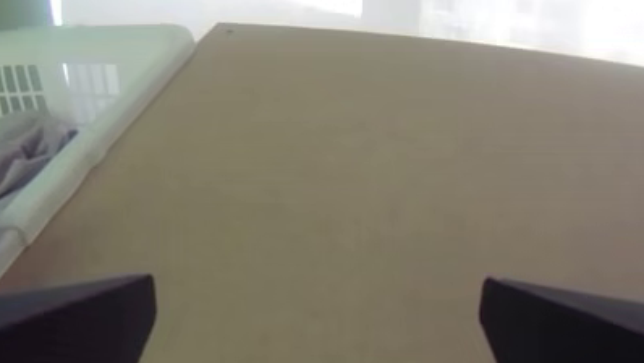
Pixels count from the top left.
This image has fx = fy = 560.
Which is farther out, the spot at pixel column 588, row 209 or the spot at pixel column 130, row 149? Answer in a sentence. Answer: The spot at pixel column 130, row 149 lies farther out.
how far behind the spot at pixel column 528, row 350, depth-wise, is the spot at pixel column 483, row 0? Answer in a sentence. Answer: It's 24.8 inches farther away.
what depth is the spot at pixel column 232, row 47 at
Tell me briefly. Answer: Estimated at 21.0 inches.
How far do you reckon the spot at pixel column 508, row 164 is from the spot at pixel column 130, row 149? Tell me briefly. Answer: Approximately 10.4 inches.
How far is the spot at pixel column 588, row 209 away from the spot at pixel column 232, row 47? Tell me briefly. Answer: Looks like 14.3 inches.
